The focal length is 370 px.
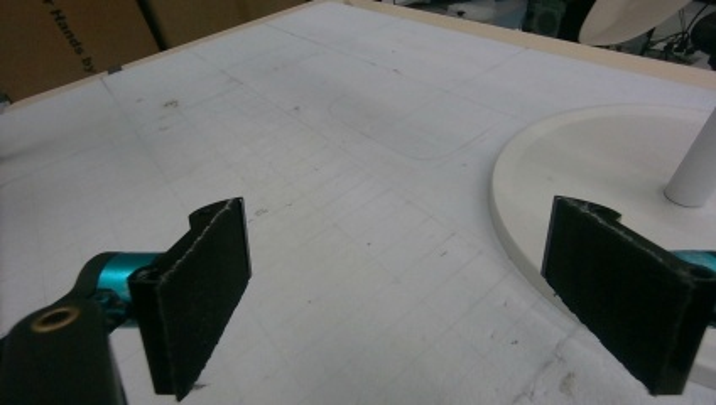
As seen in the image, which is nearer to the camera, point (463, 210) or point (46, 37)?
point (463, 210)

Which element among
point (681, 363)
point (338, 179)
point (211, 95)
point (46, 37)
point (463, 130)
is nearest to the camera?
point (681, 363)

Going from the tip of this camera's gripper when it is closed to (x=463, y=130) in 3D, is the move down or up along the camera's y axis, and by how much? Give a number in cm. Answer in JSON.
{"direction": "up", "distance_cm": 6.7}

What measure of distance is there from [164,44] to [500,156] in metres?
1.717

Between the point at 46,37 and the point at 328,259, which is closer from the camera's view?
the point at 328,259

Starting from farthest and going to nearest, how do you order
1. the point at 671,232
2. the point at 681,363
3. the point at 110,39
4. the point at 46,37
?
the point at 110,39 > the point at 46,37 > the point at 671,232 > the point at 681,363

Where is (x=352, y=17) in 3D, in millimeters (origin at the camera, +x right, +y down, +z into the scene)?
(-7, -282, 554)

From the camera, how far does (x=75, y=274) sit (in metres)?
0.236

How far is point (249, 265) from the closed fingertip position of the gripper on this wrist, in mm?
41

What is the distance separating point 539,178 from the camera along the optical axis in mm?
224

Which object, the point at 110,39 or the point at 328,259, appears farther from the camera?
the point at 110,39

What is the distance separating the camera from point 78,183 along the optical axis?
1.037ft

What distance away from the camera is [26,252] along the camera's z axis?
25.8 centimetres

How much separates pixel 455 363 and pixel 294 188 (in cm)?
16.3

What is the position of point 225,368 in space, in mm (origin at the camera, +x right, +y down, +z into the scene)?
(-63, 79, 175)

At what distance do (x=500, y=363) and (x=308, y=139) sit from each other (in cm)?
22.9

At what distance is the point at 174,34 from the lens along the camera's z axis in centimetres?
154.8

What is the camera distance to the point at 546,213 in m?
0.203

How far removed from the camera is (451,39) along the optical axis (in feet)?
1.453

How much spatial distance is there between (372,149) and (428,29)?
273 millimetres

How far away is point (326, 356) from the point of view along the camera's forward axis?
0.173m

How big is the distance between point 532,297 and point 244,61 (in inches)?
17.56

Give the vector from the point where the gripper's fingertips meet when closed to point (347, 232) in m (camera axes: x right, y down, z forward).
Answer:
(-0.015, 0.010, 0.118)

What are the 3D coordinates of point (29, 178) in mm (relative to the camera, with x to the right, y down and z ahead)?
(-299, -23, 333)

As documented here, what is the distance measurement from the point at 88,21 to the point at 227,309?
1773mm

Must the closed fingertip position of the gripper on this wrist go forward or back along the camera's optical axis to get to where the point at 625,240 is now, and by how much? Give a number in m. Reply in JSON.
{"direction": "back", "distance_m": 0.040}

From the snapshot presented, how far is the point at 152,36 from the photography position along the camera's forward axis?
151.9 centimetres
